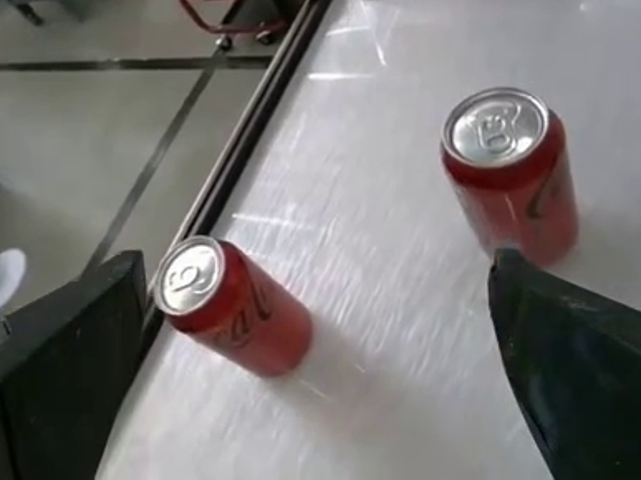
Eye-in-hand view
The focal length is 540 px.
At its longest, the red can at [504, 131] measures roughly 10 cm.
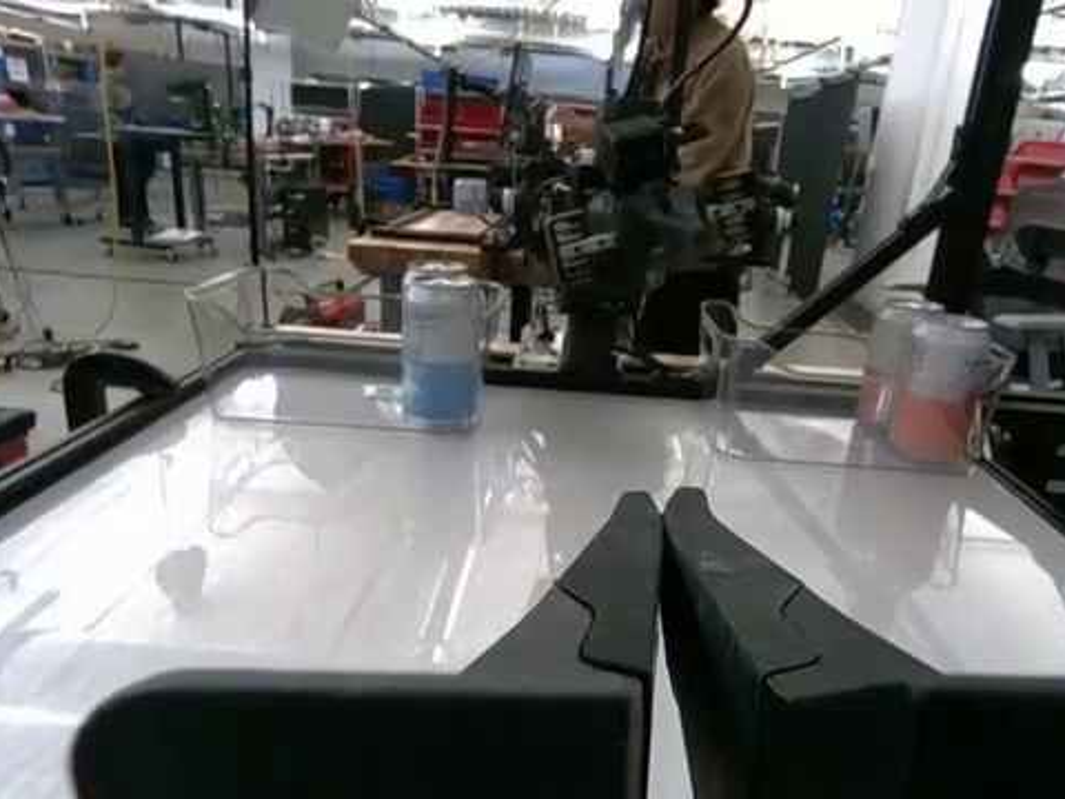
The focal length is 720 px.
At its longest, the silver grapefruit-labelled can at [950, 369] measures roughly 13 cm.
